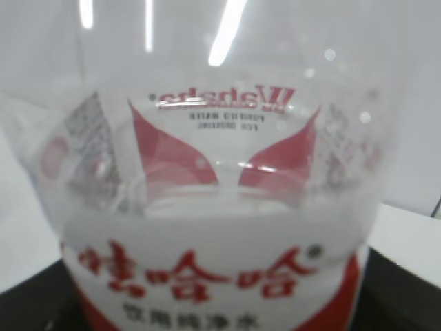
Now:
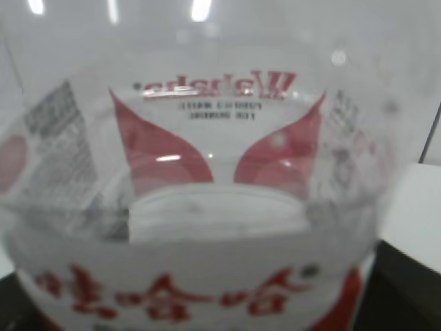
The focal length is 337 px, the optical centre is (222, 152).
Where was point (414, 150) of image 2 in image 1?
[428, 206]
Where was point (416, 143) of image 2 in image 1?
[431, 201]
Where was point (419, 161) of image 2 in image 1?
[432, 217]
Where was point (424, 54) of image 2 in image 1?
out of view
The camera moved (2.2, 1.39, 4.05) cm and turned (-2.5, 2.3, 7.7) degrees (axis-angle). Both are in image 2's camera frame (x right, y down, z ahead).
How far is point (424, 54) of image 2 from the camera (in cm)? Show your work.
Match in image 1: out of view, so can't triangulate
Depth by eye: about 26.4 cm
